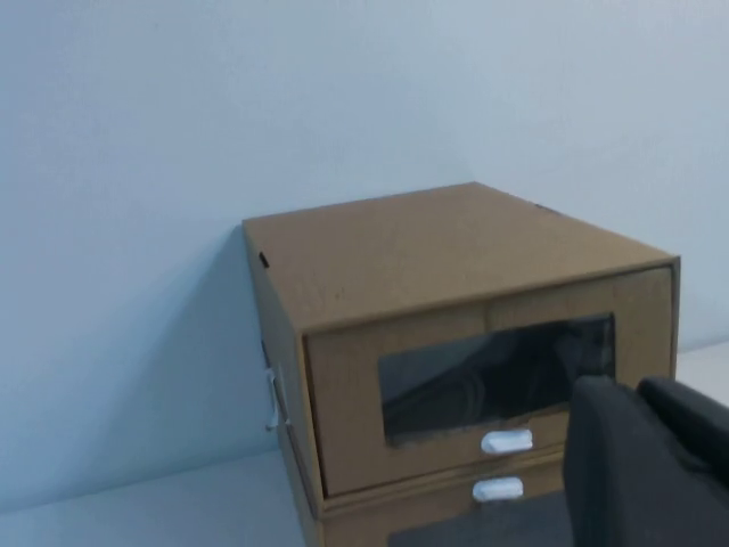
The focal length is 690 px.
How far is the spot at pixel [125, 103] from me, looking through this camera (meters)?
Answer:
about 0.650 m
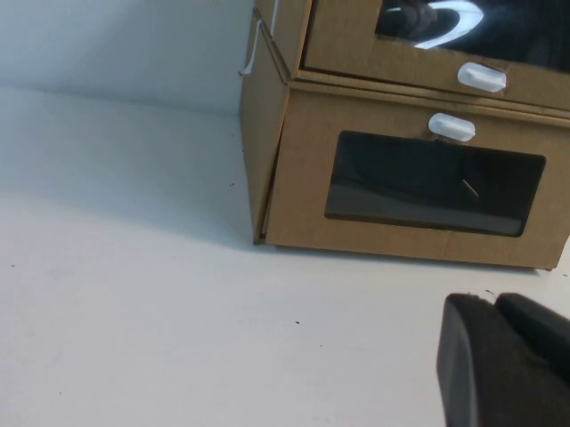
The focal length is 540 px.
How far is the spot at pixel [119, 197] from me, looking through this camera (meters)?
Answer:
about 0.480 m
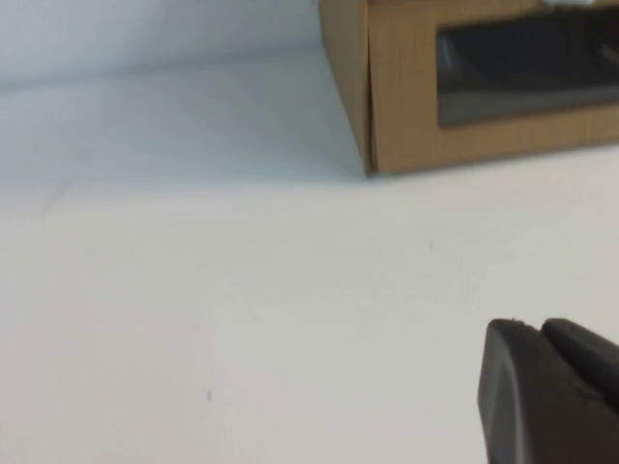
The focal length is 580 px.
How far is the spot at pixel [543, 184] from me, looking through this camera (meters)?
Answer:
about 0.411 m
